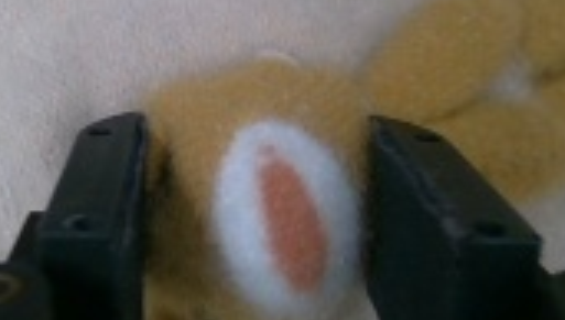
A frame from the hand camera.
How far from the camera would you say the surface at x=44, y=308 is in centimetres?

Estimated at 6.1 cm.

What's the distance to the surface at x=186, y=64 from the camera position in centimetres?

Looks like 9.6 cm.

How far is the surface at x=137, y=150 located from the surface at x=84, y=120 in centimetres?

It's about 1.6 cm.

